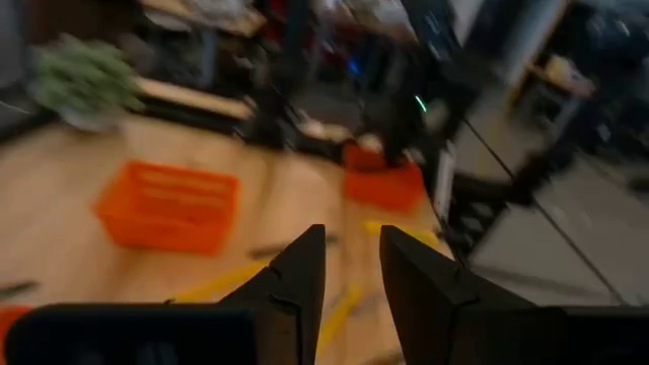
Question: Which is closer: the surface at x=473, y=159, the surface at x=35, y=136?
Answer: the surface at x=35, y=136

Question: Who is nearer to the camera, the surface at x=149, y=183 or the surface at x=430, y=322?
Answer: the surface at x=430, y=322

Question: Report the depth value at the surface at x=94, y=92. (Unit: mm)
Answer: 509 millimeters

